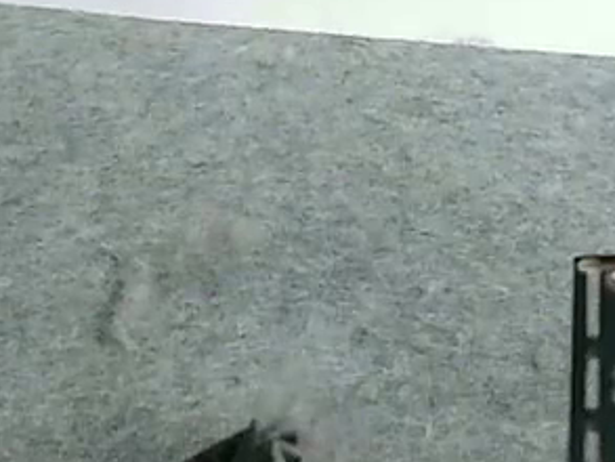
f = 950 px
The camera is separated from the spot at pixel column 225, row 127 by 37.9 centimeters.
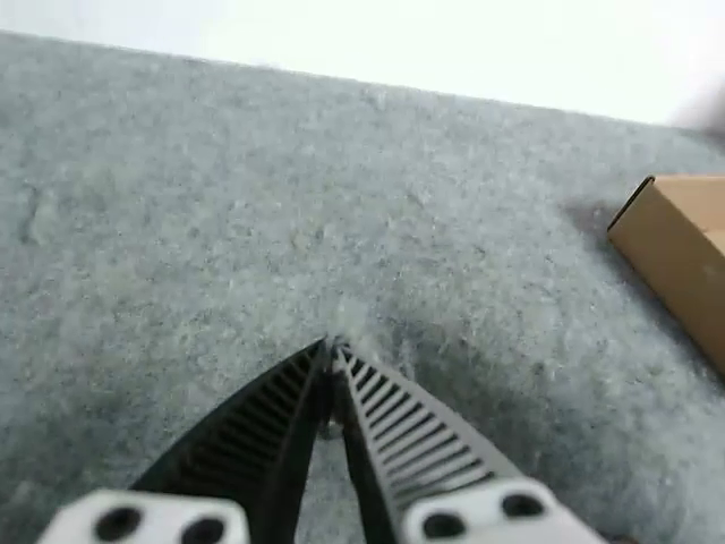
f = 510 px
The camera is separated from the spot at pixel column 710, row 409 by 25.7 centimeters.
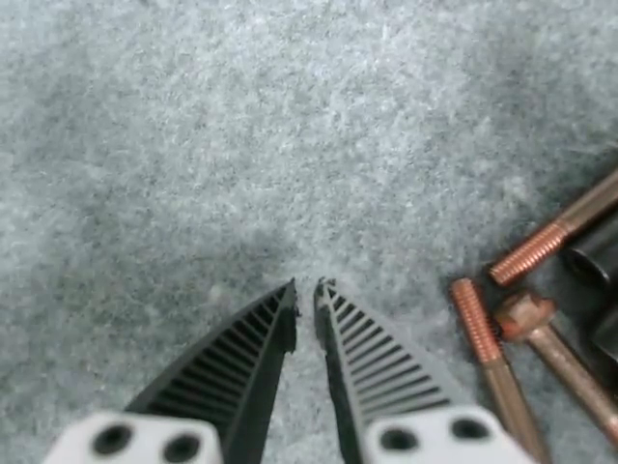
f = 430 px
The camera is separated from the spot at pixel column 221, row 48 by 17.7 centimeters.
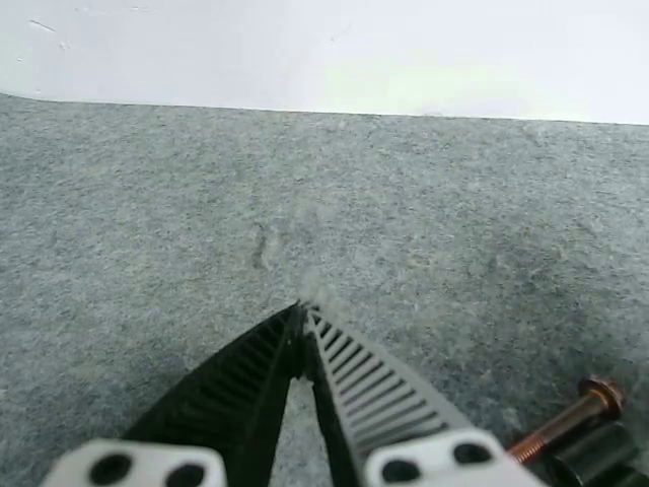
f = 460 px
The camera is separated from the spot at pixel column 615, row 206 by 32.4 centimeters.
